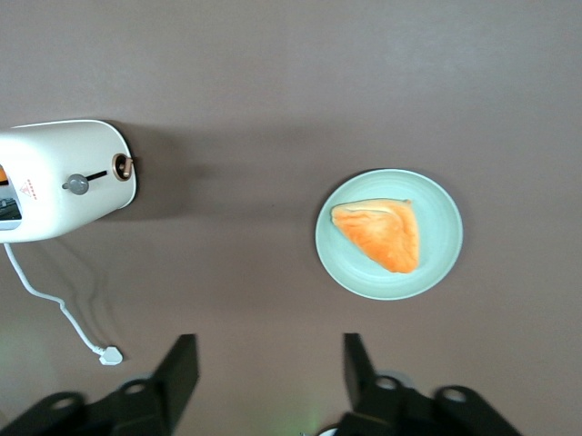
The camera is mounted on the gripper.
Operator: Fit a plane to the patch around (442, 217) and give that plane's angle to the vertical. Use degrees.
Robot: 83
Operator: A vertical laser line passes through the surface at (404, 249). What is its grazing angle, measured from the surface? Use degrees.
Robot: 62
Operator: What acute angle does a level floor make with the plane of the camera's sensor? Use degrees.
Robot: 22
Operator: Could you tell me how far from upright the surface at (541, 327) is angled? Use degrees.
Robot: 90
